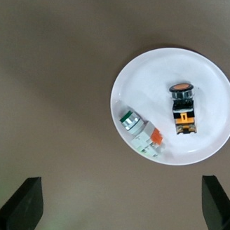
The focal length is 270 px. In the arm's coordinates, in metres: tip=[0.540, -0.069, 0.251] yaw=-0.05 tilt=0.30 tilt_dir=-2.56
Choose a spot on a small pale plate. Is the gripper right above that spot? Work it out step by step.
Small pale plate: pixel (216, 97)
Where the gripper would land: (172, 75)
Error right in the picture ~ 0.064 m
Error up in the picture ~ -0.028 m
Picture right, in the arm's axes = (cos(yaw), sin(yaw)) = (cos(-0.05), sin(-0.05)) = (0.999, -0.050)
Picture up, in the arm's axes = (-sin(yaw), cos(yaw)) = (0.050, 0.999)
Move = error right * picture right + error up * picture up = 0.064 * (0.999, -0.050) + (-0.028) * (0.050, 0.999) = (0.063, -0.031) m
New position = tip + move = (0.540, -0.069) + (0.063, -0.031) = (0.603, -0.100) m
Distance to move = sqrt(0.063**2 + (-0.031)**2) = 0.070 m
Lined up (within 0.02 m)? 0.070 >= 0.02, so no
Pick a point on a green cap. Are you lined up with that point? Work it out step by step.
Green cap: pixel (139, 132)
Where the gripper would land: (172, 75)
Error right in the picture ~ -0.046 m
Error up in the picture ~ -0.086 m
Picture right, in the arm's axes = (cos(yaw), sin(yaw)) = (cos(-0.05), sin(-0.05)) = (0.999, -0.050)
Picture up, in the arm's axes = (-sin(yaw), cos(yaw)) = (0.050, 0.999)
Move = error right * picture right + error up * picture up = -0.046 * (0.999, -0.050) + (-0.086) * (0.050, 0.999) = (-0.050, -0.084) m
New position = tip + move = (0.540, -0.069) + (-0.050, -0.084) = (0.490, -0.153) m
Distance to move = sqrt((-0.050)**2 + (-0.084)**2) = 0.098 m
Lined up (within 0.02 m)? 0.098 >= 0.02, so no
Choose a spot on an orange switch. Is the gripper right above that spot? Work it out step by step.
Orange switch: pixel (181, 107)
Where the gripper would land: (172, 75)
Error right in the picture ~ 0.018 m
Error up in the picture ~ -0.037 m
Picture right, in the arm's axes = (cos(yaw), sin(yaw)) = (cos(-0.05), sin(-0.05)) = (0.999, -0.050)
Picture up, in the arm's axes = (-sin(yaw), cos(yaw)) = (0.050, 0.999)
Move = error right * picture right + error up * picture up = 0.018 * (0.999, -0.050) + (-0.037) * (0.050, 0.999) = (0.016, -0.038) m
New position = tip + move = (0.540, -0.069) + (0.016, -0.038) = (0.556, -0.107) m
Distance to move = sqrt(0.016**2 + (-0.038)**2) = 0.041 m
Lined up (within 0.02 m)? 0.041 >= 0.02, so no
